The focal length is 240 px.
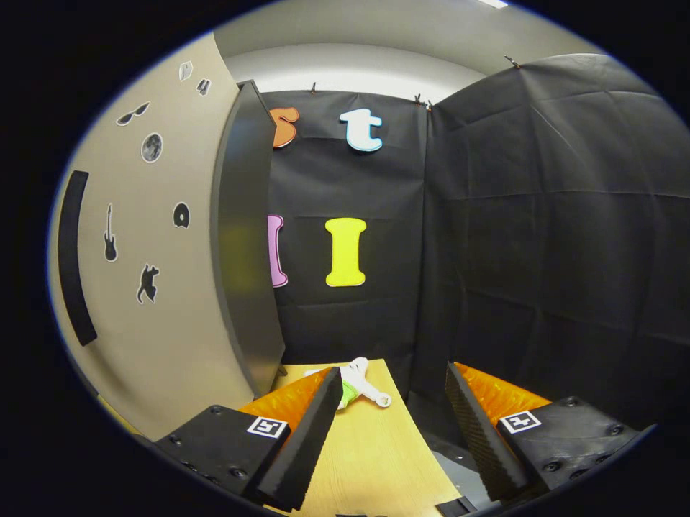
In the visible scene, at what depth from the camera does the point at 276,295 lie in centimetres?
94.0

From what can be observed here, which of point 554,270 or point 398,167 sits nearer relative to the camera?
point 554,270

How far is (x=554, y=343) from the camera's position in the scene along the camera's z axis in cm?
41.1

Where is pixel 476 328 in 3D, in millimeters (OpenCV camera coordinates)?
(480, 299, 720)

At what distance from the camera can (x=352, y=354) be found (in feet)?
3.438

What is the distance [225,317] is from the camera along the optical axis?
1.328 ft

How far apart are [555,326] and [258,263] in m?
0.864

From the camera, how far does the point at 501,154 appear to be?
22.69 inches

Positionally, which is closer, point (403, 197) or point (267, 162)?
point (267, 162)

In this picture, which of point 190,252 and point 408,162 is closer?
point 190,252

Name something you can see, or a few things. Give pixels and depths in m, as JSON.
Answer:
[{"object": "open grey door", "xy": [244, 251], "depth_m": 0.511}]

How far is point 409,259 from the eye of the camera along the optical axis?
1.019 metres

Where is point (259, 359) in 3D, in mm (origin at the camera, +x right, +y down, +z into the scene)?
(-225, 278, 497)

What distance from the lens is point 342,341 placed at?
102.6cm

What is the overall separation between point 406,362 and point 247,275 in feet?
3.308

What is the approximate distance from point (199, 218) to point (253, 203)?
23.1cm

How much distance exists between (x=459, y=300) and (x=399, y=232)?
1.393 ft

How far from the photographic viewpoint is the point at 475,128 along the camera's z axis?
66.3cm
